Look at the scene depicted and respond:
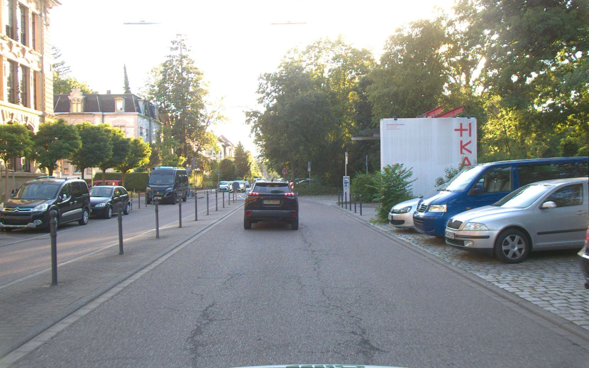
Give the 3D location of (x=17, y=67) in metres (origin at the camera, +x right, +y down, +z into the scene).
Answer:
(-21.61, -8.34, 38.02)

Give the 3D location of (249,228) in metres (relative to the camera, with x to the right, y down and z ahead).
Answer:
(-1.55, 1.41, 15.42)

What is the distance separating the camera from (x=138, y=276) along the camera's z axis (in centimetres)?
793

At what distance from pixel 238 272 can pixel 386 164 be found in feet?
44.0

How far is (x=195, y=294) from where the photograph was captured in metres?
6.73

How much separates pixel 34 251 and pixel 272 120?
3846 cm

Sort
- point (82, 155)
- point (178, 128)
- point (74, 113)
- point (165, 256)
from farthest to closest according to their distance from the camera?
point (178, 128) > point (74, 113) > point (82, 155) > point (165, 256)

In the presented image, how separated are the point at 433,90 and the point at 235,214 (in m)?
15.8

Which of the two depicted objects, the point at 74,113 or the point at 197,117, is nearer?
the point at 74,113

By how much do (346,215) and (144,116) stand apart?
55221mm

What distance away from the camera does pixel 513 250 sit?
9.23 meters

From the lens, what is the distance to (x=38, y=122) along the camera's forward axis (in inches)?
1605

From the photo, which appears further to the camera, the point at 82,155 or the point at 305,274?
the point at 82,155

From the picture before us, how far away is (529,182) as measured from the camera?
10.6 metres

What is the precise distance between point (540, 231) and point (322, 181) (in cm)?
4149

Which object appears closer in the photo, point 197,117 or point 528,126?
point 528,126

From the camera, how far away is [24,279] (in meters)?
7.94

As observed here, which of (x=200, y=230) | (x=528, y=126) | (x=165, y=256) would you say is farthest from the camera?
(x=528, y=126)

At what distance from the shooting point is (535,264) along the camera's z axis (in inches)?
350

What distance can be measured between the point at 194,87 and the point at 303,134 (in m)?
28.1

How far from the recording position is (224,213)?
2199cm

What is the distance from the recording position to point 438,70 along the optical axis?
3094 cm

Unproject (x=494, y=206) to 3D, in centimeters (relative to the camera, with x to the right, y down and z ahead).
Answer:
(390, 48, 989)
